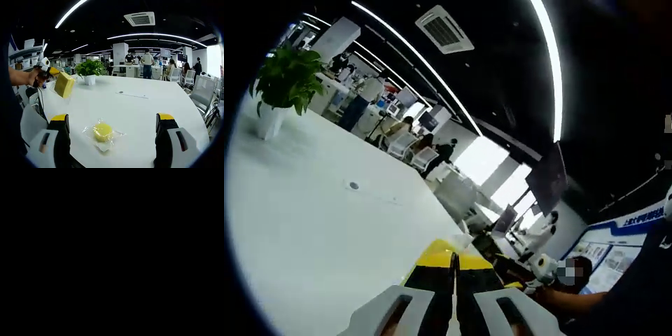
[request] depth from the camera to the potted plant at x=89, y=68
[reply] 806 mm.
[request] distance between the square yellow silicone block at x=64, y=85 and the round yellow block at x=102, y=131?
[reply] 222 mm.
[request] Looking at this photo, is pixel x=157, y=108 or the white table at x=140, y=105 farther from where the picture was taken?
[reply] The white table at x=140, y=105.
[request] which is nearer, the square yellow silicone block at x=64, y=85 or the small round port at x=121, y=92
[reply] The square yellow silicone block.
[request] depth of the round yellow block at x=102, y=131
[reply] 231 mm.
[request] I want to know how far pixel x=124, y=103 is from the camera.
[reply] 486 mm.
